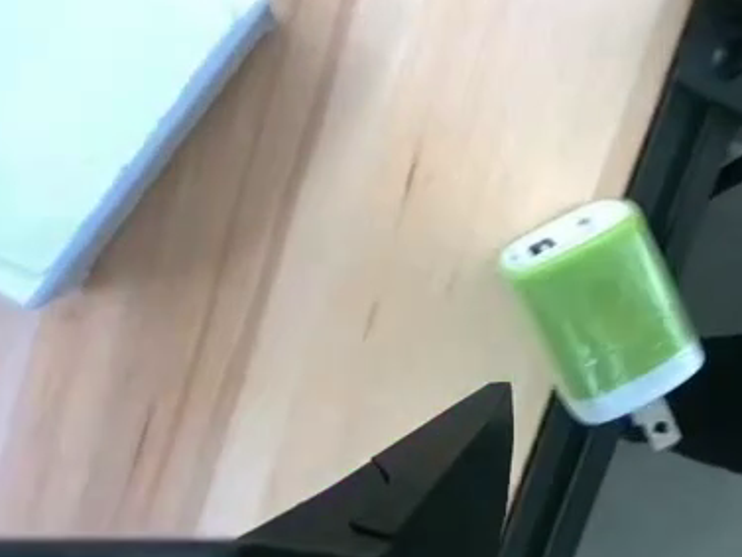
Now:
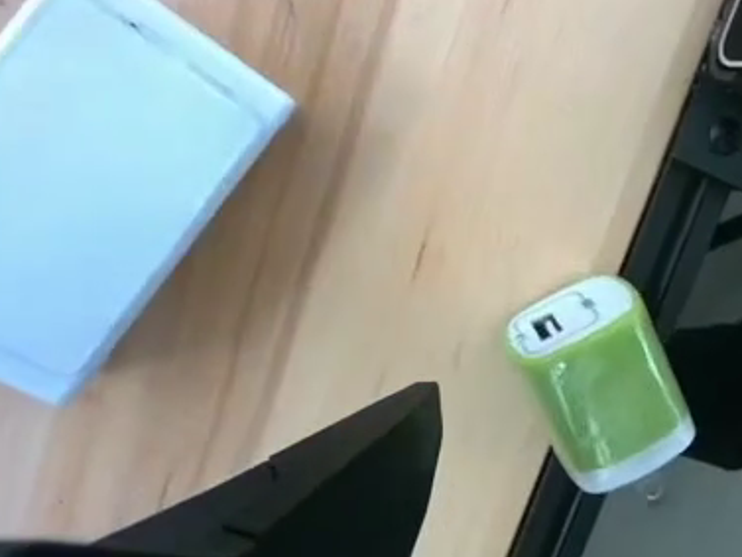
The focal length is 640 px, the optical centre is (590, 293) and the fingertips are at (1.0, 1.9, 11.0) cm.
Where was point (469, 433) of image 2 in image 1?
[464, 365]
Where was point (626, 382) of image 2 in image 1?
[626, 296]
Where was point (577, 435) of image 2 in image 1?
[574, 356]
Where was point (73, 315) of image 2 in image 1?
[40, 209]
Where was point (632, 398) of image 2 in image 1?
[633, 315]
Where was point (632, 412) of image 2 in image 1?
[633, 332]
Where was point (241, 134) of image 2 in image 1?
[214, 21]
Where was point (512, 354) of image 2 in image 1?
[505, 274]
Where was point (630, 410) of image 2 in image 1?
[631, 329]
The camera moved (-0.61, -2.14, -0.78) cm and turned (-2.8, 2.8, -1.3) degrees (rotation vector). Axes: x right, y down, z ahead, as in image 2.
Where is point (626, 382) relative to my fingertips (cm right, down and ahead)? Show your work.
In image 1: (626, 296)
Lens distortion: small
With the camera's turn undone = (626, 296) rotated by (2.8, -2.8, 1.3) degrees = (595, 265)
Shift in y = 265 − 382 = -117 px
Pixels from centre = 265 − 293 = -28 px
Depth = (focal length × move down − pixels from centre × move ahead) ÷ shift = (640 × (-2.14) − (-28) × (-0.78)) ÷ (-117) = (-1369.6 − 21.84) ÷ (-117) = -1391.44 ÷ (-117) = 11.9 cm
Right of the camera = (x − centre x) × depth ÷ focal length = (626 − 590) × 11.9 ÷ 640 = 0.7 cm
Down from the camera = (y − centre y) × depth ÷ focal length = (382 − 293) × 11.9 ÷ 640 = 1.7 cm
Offset = (right, down, depth) − fingertips = (0.7, 1.7, 11.9) − (1.0, 1.9, 11.0) = (-0.3, -0.2, 0.9) cm
Between the fingers? maybe
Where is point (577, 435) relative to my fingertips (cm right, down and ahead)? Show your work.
In image 1: (574, 356)
Lens distortion: small
With the camera's turn undone = (574, 356) rotated by (2.8, -2.8, 1.3) degrees = (542, 324)
Shift in y = 324 − 435 = -111 px
Pixels from centre = 324 − 293 = 31 px
Depth = (focal length × move down − pixels from centre × move ahead) ÷ shift = (640 × (-2.14) − 31 × (-0.78)) ÷ (-111) = (-1369.6 − (-24.18)) ÷ (-111) = -1345.42 ÷ (-111) = 12.1 cm
Right of the camera = (x − centre x) × depth ÷ focal length = (577 − 590) × 12.1 ÷ 640 = -0.2 cm
Down from the camera = (y − centre y) × depth ÷ focal length = (435 − 293) × 12.1 ÷ 640 = 2.7 cm
Offset = (right, down, depth) − fingertips = (-0.2, 2.7, 12.1) − (1.0, 1.9, 11.0) = (-1.2, 0.8, 1.1) cm
Between the fingers? maybe
